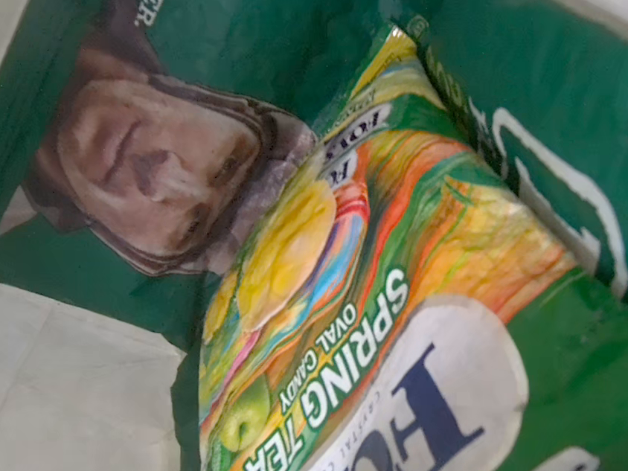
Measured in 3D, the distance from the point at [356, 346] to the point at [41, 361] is 147mm.
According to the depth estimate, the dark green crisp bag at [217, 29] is 177mm from the camera.
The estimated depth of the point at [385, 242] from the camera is 119mm.
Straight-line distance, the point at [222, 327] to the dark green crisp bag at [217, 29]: 90mm.
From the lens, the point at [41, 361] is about 215mm away.
